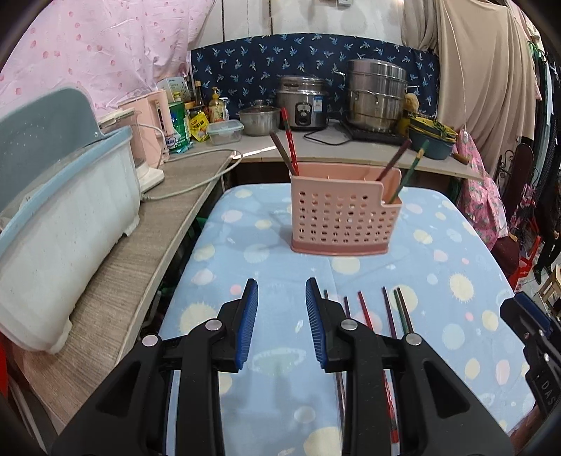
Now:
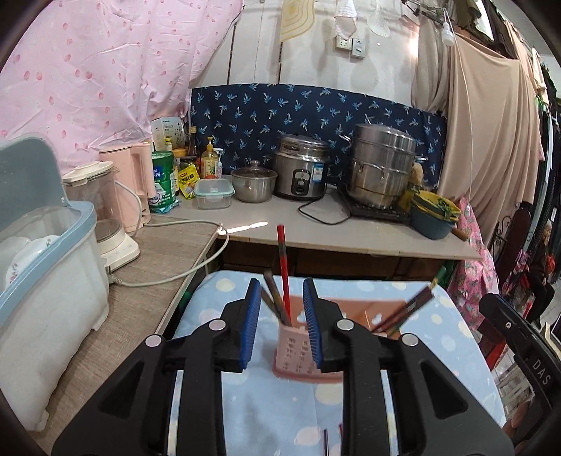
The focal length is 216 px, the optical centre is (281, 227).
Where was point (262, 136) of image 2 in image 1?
[262, 81]
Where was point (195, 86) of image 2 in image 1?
[193, 48]
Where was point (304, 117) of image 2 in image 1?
[300, 61]
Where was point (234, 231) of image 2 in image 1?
[246, 155]
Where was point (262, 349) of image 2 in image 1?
[279, 231]
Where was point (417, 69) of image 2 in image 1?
[404, 12]
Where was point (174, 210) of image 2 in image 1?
[190, 150]
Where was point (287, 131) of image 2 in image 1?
[286, 73]
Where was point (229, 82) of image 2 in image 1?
[225, 40]
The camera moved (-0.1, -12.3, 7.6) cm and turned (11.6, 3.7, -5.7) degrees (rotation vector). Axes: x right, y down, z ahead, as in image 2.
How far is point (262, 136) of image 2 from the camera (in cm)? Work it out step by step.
In image 1: (262, 81)
Lens distortion: too large to triangulate
Depth ≈ 105.5 cm
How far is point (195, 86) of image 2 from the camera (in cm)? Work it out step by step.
In image 1: (193, 48)
Lens distortion: too large to triangulate
Depth ≈ 95.2 cm
